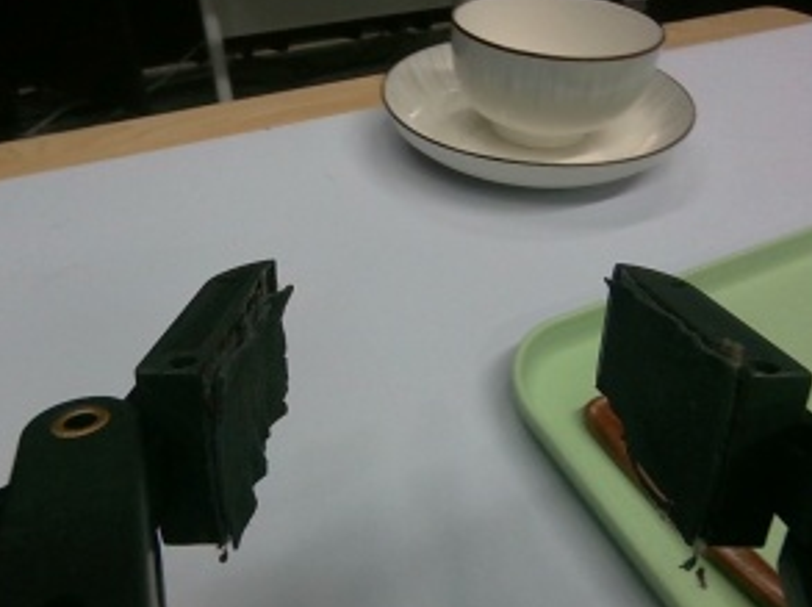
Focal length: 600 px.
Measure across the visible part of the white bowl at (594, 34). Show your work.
Real span ≈ 10.2 cm
Edges: (455, 69), (655, 69)
Span in the image = 655 - 455 = 200 px
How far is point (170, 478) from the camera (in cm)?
7.4
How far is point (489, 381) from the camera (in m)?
0.233
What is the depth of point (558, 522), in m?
0.189
